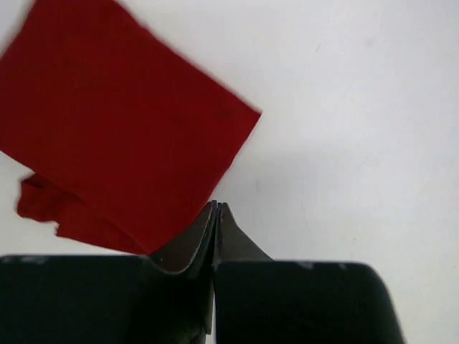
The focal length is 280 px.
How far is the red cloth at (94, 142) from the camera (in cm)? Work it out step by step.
Physical size: about 24.2 cm
Opposite edges: (45, 220), (159, 41)
Size in pixels = sqrt((159 - 45)^2 + (220 - 41)^2) = 212 px
Distance = focal length * physical size / size in pixels = 280 * 24.2 / 212 = 32.0 cm
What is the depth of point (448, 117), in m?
0.433
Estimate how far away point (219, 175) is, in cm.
34.7
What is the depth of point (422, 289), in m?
0.417
